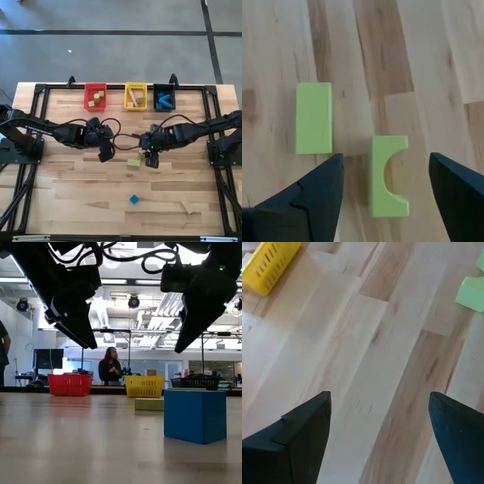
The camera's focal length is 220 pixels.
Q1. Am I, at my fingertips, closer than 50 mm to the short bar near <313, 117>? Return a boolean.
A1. False

